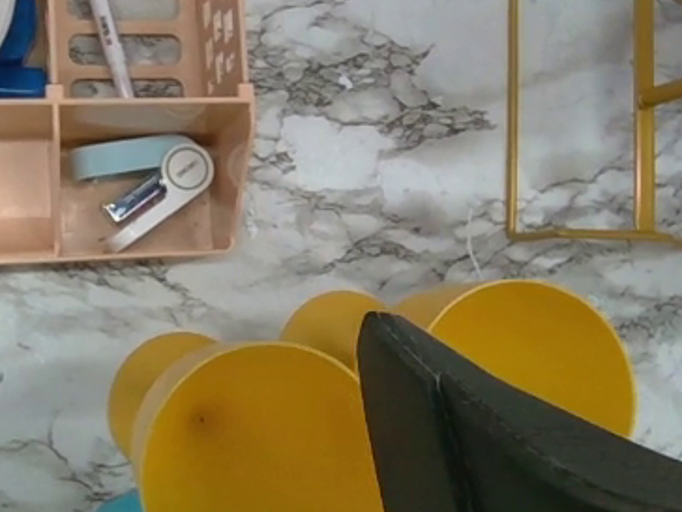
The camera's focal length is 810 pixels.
### What's the depth to point column 171, row 240? (in inches) Number only.
16.0

### Which is farther from the spot the photo was taken from, point column 493, row 68 or point column 205, row 482?
point column 493, row 68

### What's the range from the camera to point column 499, row 224? (in inches) Number only.
19.0

### I'm checking: point column 555, row 334 further than 6 inches from the camera? Yes or no?
Yes.

### Compute the depth of point column 192, row 6 in camera coordinates. (in inches) Number only.
16.5

### 33 inches: is point column 516, row 30 farther than that from the camera? Yes or no?
No.

